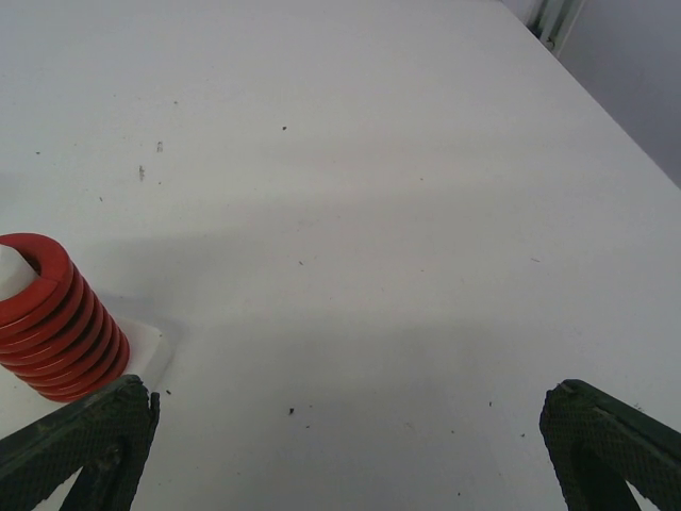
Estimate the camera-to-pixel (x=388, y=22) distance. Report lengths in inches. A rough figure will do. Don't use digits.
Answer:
fifteen inches
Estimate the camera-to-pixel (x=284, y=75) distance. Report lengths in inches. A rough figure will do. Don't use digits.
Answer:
twelve inches
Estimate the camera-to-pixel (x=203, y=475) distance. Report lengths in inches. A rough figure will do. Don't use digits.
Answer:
five inches
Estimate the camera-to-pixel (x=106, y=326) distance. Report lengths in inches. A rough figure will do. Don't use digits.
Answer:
five inches
